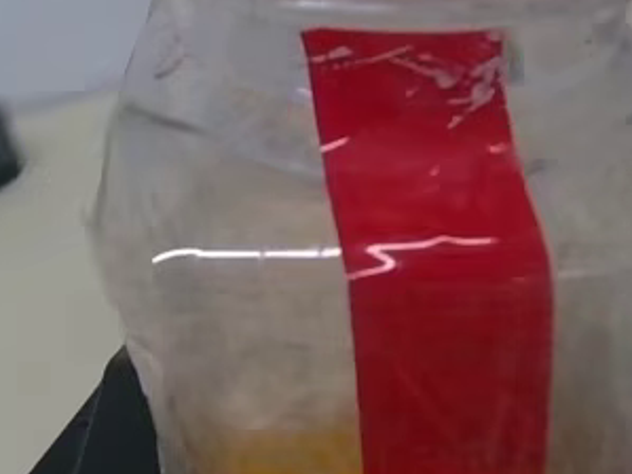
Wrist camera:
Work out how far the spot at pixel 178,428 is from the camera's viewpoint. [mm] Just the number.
63
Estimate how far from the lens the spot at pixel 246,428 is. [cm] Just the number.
6.0
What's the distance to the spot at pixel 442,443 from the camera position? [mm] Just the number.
60
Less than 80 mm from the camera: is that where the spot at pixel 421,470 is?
yep
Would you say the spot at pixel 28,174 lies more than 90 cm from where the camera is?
nope
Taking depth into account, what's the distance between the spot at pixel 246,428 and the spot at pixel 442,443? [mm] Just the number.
14
